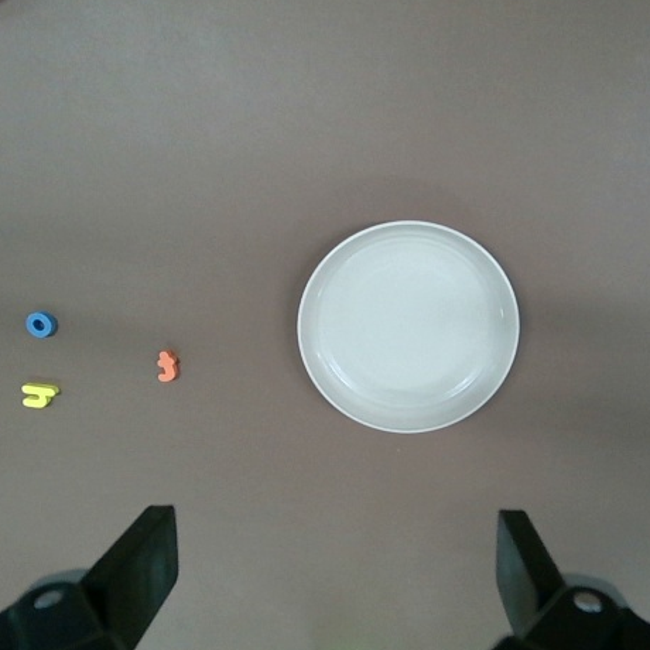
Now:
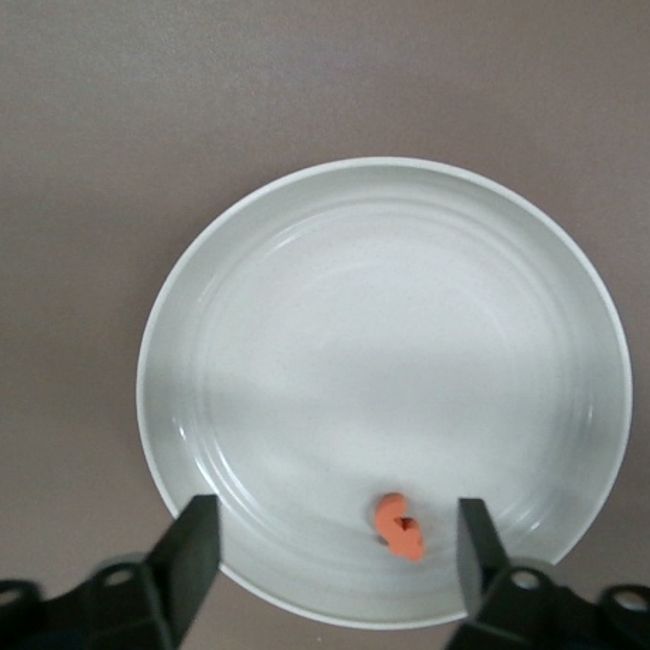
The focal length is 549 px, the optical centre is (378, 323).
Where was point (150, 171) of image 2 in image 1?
[283, 240]
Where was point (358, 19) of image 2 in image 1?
[366, 156]
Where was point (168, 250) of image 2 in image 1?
[297, 274]
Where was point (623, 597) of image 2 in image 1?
on the gripper
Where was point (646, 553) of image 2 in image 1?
[548, 378]
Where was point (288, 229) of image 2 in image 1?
[352, 257]
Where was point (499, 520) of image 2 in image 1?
[472, 372]
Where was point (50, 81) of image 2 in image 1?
[232, 208]
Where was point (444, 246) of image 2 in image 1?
[423, 251]
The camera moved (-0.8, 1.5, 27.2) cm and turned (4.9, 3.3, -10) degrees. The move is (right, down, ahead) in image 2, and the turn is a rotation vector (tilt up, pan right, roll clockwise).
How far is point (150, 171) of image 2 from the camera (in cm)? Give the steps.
In image 1: (283, 240)
Lens distortion: small
Corrected for the turn = (283, 240) rotated by (-4.9, -3.3, 10) degrees = (263, 269)
Disparity in x = 263 - 150 = 113 px
Pixels from centre = 263 - 378 = -115 px
Depth = (focal length · move right - pixels from centre · move ahead) / disparity = (549 · (-0.8) - (-115) · 27.2) / 113 = (-439.2 - (-3128)) / 113 = 2688.8 / 113 = 23.8 cm
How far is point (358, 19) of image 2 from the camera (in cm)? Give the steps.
In image 1: (366, 156)
Lens distortion: small
Corrected for the turn = (366, 156) rotated by (-4.9, -3.3, 10) degrees = (360, 203)
Disparity in y = 203 - 19 = 184 px
Pixels from centre = 203 - 323 = -120 px
Depth = (focal length · move down - pixels from centre · move ahead) / disparity = (549 · 1.5 - (-120) · 27.2) / 184 = (823.5 - (-3264)) / 184 = 4087.5 / 184 = 22.2 cm
